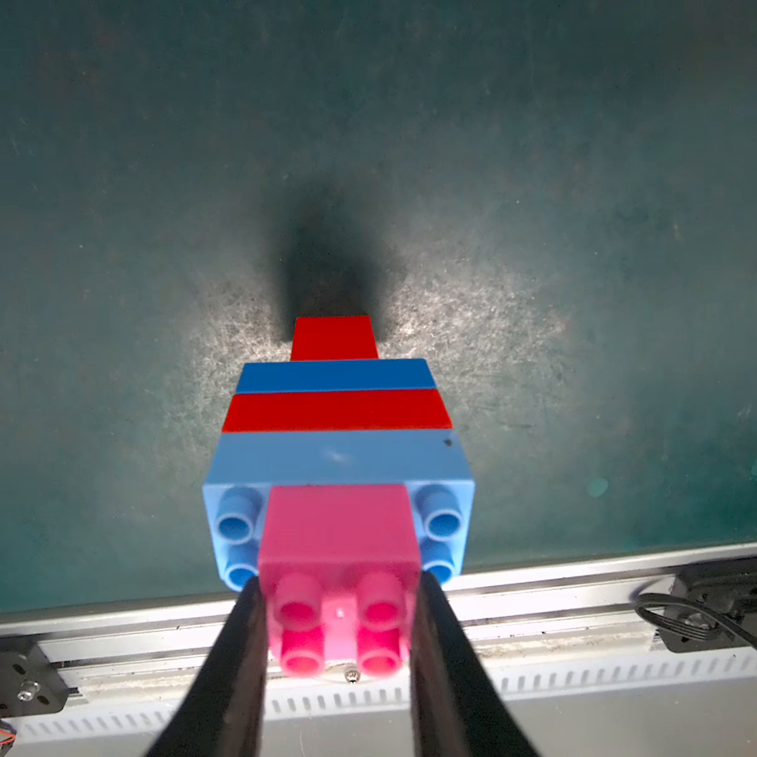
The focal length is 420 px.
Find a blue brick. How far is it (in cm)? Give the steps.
Pixel: (313, 374)
Edge pixels: (240, 378), (430, 373)
Apparent span = √((430 − 240)² + (378 − 373)²) = 190 px
True span ≈ 5.5 cm
Depth = focal length × true span / apparent span = 420 × 5.5 / 190 = 12.2 cm
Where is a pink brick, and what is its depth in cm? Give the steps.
Pixel: (338, 563)
Edge pixels: (261, 581), (418, 579)
Apparent span = √((418 − 261)² + (581 − 579)²) = 157 px
True span ≈ 2.9 cm
Depth = focal length × true span / apparent span = 420 × 2.9 / 157 = 7.8 cm
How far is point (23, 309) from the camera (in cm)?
17.4
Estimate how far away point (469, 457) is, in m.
0.21
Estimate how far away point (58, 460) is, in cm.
20.9
